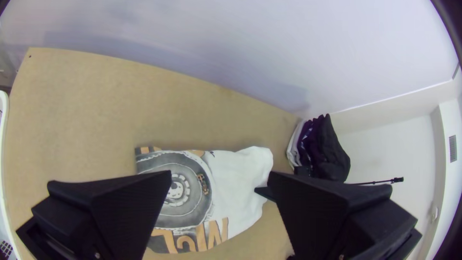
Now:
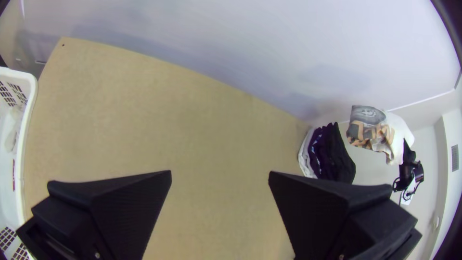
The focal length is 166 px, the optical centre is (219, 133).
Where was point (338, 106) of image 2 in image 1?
[329, 96]
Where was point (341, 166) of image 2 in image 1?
[335, 162]
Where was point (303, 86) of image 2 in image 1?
[291, 77]
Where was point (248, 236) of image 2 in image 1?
[233, 241]
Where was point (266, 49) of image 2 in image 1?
[245, 38]
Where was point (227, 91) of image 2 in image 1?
[202, 87]
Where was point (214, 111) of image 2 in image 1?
[187, 110]
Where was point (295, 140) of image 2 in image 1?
[283, 135]
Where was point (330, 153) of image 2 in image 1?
[321, 148]
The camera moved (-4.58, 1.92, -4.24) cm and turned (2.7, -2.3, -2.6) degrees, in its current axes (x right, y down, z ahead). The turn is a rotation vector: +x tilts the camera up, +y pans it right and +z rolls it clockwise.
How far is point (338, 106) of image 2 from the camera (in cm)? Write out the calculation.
In image 1: (329, 96)
Lens distortion: too large to triangulate
Depth ≈ 77.8 cm
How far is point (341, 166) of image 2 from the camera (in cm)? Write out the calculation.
In image 1: (335, 162)
Lens distortion: too large to triangulate
Depth ≈ 55.4 cm
